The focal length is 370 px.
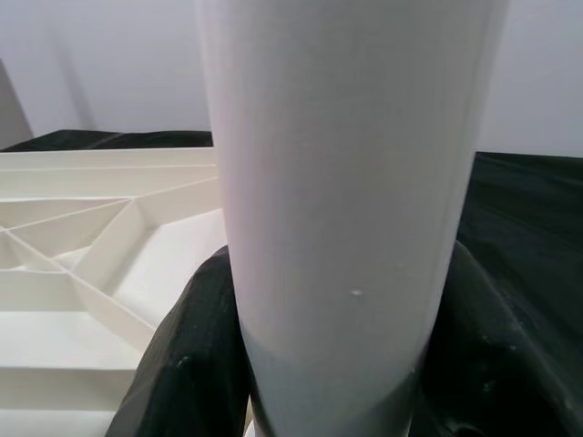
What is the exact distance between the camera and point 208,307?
6.1 centimetres

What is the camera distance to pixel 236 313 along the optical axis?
0.206ft

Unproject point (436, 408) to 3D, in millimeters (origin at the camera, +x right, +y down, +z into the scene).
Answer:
(25, 33, 63)

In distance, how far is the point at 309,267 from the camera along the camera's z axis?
0.052 metres

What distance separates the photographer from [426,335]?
6.0 centimetres

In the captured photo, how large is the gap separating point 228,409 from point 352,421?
2.1 centimetres

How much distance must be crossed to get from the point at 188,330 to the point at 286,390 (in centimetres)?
1.9

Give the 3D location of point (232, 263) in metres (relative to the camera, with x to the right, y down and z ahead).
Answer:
(-0.010, 0.008, 0.060)

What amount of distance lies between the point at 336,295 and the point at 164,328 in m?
0.030

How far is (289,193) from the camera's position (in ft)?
0.167

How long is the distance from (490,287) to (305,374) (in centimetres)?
3.4

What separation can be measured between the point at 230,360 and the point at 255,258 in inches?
0.70

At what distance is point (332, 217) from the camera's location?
5.1cm

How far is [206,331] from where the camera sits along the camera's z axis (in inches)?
2.26

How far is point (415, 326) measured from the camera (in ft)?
0.186

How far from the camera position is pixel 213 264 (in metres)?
0.072

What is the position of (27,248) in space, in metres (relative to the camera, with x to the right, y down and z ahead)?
(-0.183, 0.024, 0.254)
